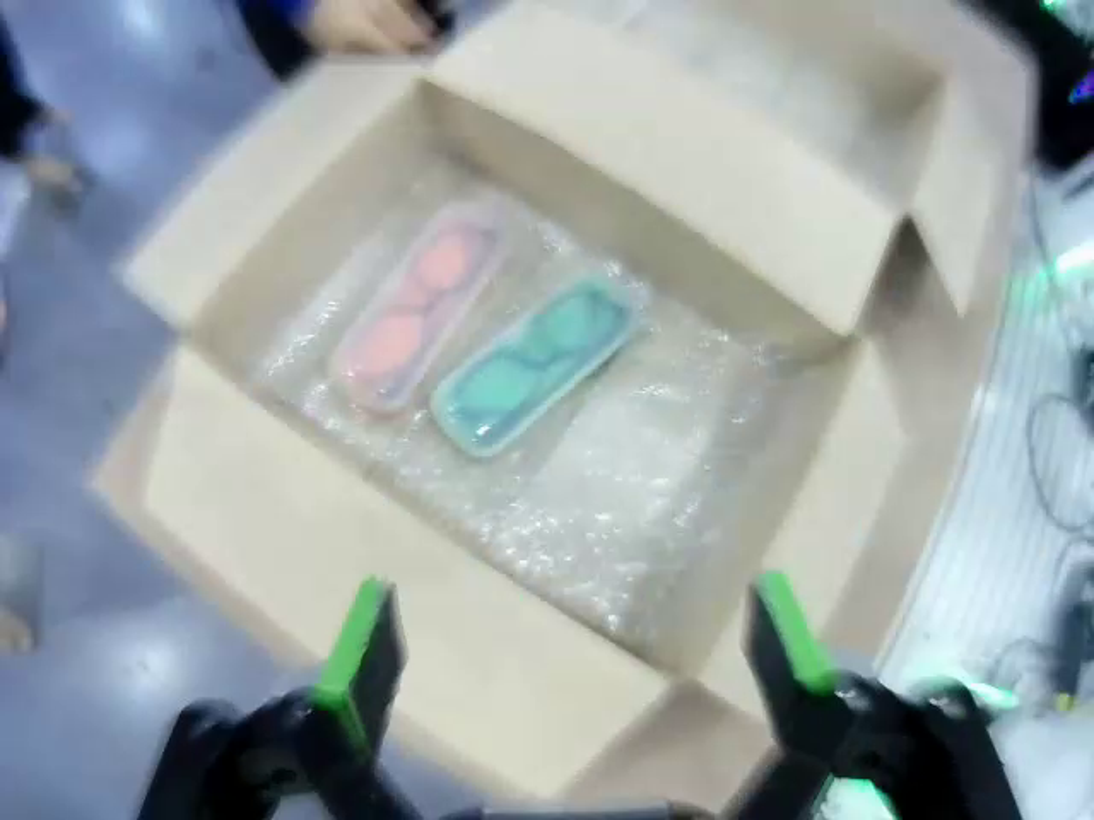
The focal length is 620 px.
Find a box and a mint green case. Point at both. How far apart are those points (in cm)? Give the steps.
Box: pixel (872, 274), depth: about 42.0 cm
Mint green case: pixel (510, 383), depth: about 44.4 cm
Offset in the image plane: about 28.8 cm
Depth offset = 44.4 - 42.0 = 2.4 cm
Total distance = sqrt(offset in the image plane^2 + depth offset^2) = sqrt(28.8^2 + 2.4^2) = 28.9 cm
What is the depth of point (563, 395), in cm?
45.0
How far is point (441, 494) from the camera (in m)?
0.424
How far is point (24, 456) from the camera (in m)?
1.074
